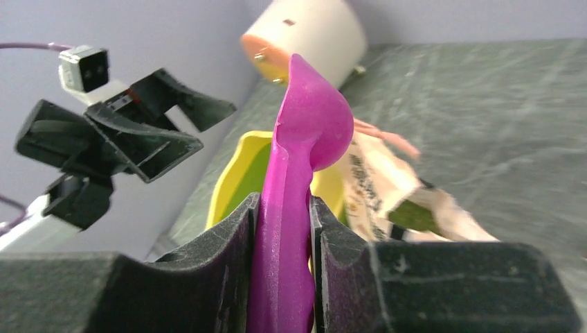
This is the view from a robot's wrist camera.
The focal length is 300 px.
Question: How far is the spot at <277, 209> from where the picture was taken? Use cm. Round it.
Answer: 13 cm

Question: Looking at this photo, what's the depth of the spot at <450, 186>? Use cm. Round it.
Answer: 52 cm

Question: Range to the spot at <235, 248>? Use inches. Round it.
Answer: 3 in

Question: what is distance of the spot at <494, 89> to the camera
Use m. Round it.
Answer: 0.56 m

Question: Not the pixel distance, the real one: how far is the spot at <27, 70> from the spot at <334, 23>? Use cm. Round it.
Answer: 64 cm

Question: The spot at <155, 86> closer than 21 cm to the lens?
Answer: nope

